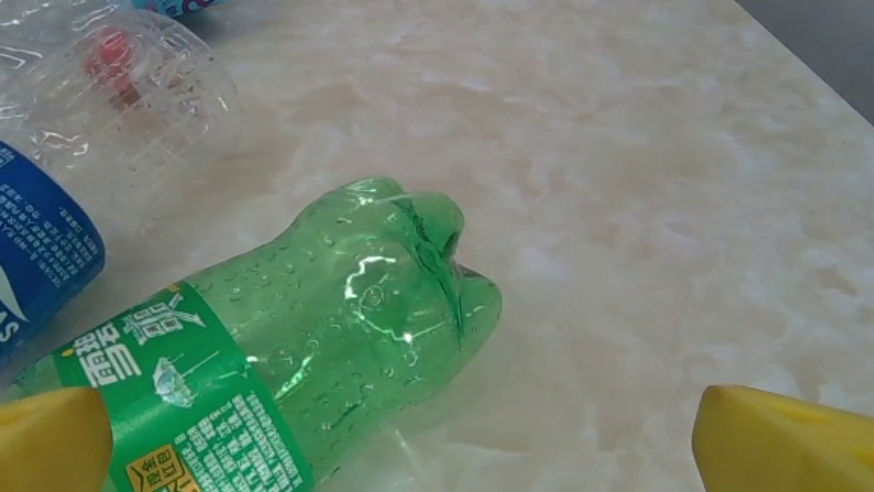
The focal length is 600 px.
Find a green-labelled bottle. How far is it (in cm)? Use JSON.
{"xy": [240, 381], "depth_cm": 11.8}
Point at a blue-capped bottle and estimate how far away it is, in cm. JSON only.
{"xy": [61, 163], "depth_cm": 16.9}
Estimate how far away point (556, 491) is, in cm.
16.2
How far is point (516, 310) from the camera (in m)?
0.202
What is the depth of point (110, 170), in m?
0.183
